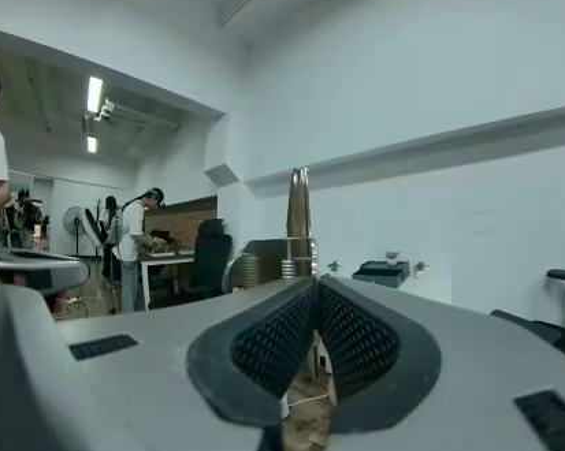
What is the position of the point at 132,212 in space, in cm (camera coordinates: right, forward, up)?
(-164.9, 209.0, 6.9)

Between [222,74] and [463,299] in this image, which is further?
[222,74]

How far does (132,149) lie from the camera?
4.587m

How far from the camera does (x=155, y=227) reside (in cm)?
427.9

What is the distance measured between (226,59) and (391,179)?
6.736 ft

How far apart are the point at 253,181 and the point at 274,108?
2.195 ft

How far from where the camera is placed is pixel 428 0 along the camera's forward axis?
59.1 centimetres

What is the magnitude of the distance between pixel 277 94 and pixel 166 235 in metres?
3.072

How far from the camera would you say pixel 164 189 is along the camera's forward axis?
3.636 meters

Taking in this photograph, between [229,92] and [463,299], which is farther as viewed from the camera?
[229,92]

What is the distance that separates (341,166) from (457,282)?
1.028 m

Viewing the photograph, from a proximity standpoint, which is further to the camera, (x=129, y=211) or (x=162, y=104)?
(x=162, y=104)

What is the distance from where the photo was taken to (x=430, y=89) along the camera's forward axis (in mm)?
746

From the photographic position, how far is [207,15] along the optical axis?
4.785 feet

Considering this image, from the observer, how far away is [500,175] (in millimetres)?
686

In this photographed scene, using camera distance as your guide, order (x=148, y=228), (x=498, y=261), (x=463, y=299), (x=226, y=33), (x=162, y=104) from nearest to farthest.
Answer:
(x=498, y=261) → (x=463, y=299) → (x=226, y=33) → (x=162, y=104) → (x=148, y=228)

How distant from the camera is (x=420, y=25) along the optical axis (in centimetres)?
68.3

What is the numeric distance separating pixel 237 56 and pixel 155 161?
137.45 inches

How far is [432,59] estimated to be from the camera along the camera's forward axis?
27.35 inches

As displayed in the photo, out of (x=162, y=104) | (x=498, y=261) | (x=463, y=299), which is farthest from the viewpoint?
(x=162, y=104)

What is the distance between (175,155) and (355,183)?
326.2 cm

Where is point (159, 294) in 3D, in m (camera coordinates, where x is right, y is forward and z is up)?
(-2.014, 3.284, -1.187)

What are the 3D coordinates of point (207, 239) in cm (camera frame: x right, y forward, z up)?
(-72.1, 201.3, -15.1)
